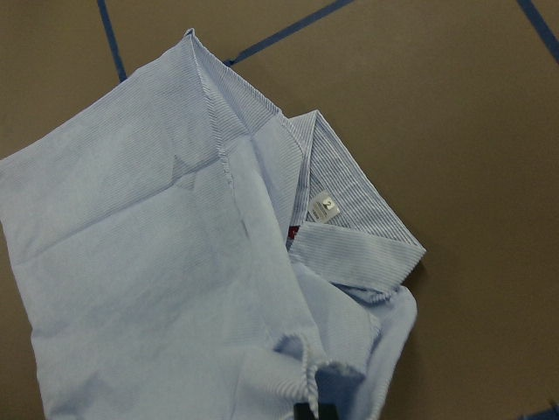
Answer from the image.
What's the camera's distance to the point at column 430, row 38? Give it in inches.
14.7 inches

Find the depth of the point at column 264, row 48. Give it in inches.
16.5 inches

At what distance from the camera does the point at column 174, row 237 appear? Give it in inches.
15.2 inches

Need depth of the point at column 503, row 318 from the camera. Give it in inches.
12.2 inches

